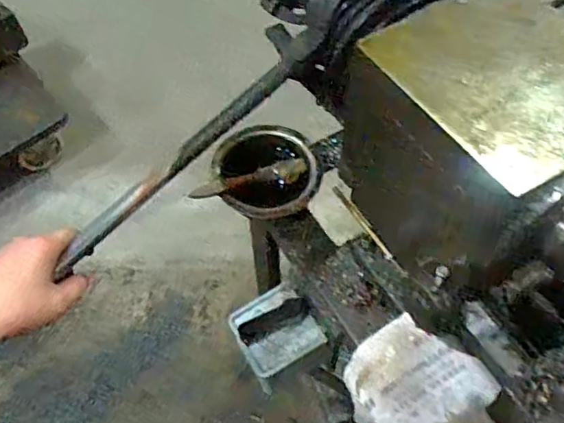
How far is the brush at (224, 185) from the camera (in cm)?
68.2
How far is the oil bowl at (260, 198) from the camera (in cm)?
66.9
